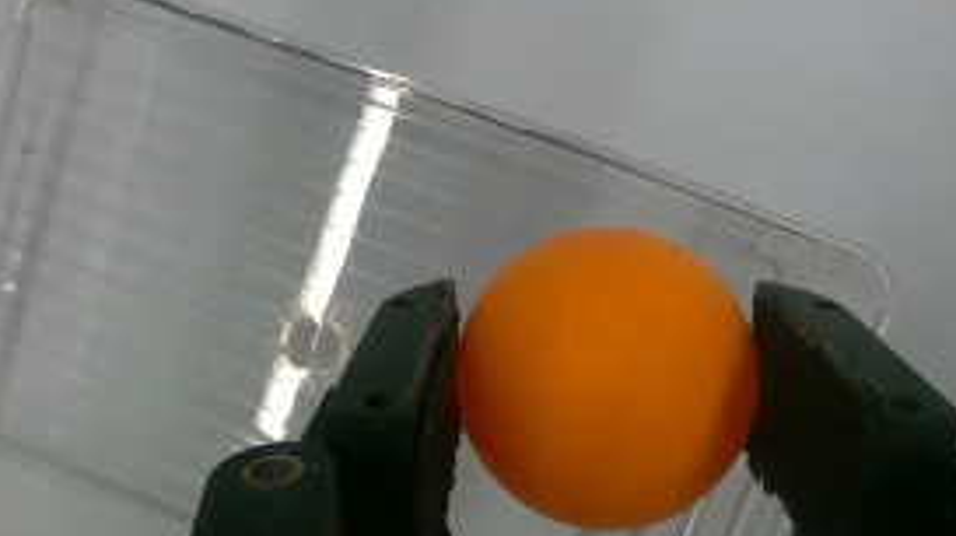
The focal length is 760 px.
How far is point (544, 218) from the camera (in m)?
0.229
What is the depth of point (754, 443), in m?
0.093
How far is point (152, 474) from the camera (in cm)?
25.9
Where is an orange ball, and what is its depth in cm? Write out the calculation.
Location: (607, 345)
Edge pixels: (456, 378), (754, 378)
Size in pixels = 754 - 456 = 298 px
Real size ≈ 3.4 cm
Distance from the camera = focal length × real size / size in pixels = 760 × 3.4 / 298 = 8.7 cm
